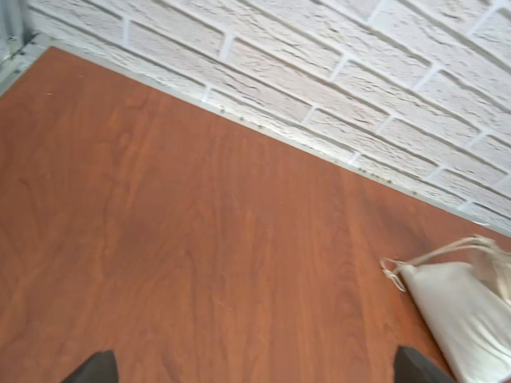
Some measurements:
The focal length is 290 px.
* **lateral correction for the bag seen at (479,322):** Right.
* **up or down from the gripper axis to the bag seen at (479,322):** Down.
